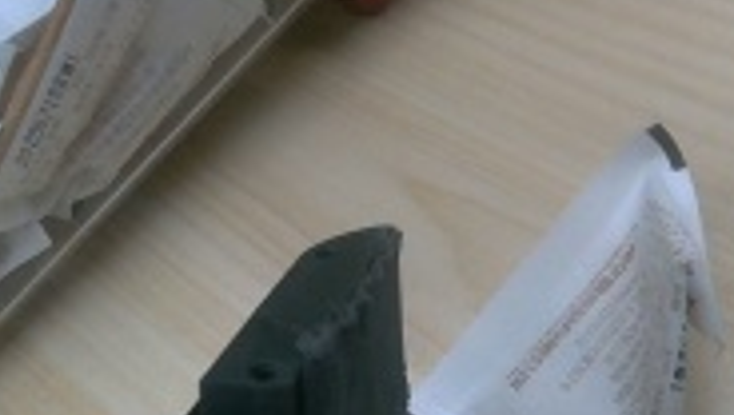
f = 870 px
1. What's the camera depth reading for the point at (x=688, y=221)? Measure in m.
0.139 meters
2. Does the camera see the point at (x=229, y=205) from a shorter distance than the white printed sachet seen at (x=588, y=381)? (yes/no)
no
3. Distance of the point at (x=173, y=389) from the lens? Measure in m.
0.163 meters
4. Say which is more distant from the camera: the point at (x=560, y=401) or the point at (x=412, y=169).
the point at (x=412, y=169)
